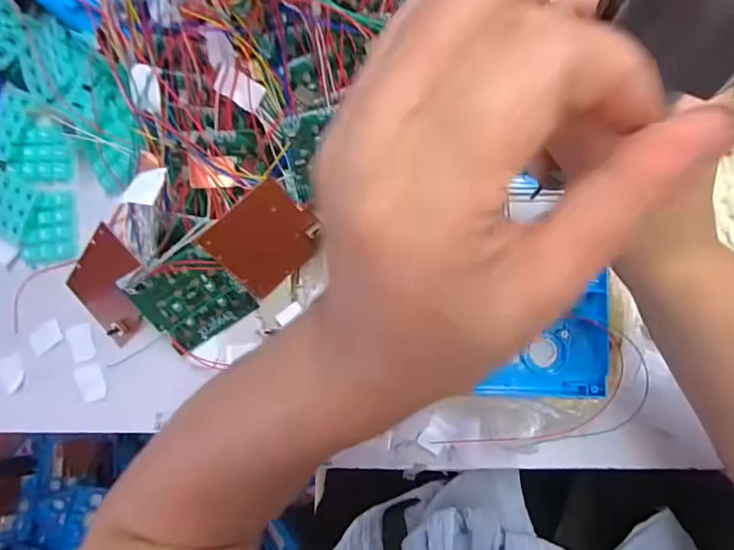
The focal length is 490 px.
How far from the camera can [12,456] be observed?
3.450 ft

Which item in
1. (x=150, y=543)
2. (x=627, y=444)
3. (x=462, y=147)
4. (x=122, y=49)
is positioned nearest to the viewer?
(x=462, y=147)

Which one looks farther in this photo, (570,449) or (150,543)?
(570,449)

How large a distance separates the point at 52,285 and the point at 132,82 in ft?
0.635

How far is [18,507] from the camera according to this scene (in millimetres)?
1025

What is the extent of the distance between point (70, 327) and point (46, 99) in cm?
19.1

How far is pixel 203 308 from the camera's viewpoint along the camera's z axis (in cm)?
37.6

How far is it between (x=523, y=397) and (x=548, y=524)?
132 mm

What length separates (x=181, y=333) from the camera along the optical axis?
379mm

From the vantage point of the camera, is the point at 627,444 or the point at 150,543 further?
the point at 627,444

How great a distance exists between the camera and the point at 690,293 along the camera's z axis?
0.200m

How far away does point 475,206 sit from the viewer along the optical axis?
0.305 ft

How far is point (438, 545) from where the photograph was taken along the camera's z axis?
0.954 ft

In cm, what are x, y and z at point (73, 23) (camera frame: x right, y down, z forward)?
(-22.2, -19.2, 37.8)

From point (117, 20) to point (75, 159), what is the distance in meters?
0.148

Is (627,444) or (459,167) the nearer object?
(459,167)

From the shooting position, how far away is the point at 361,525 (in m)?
0.437

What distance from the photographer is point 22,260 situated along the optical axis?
41.7 cm

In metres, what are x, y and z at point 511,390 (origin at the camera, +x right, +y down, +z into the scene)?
(0.104, 0.082, 0.344)

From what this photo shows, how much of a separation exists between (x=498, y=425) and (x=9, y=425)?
38.4 centimetres

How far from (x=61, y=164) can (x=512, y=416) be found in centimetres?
41.7

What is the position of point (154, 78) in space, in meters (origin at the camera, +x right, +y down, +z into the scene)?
(-0.139, -0.129, 0.324)

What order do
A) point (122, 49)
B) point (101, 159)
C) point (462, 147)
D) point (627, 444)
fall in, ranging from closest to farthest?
point (462, 147)
point (122, 49)
point (627, 444)
point (101, 159)
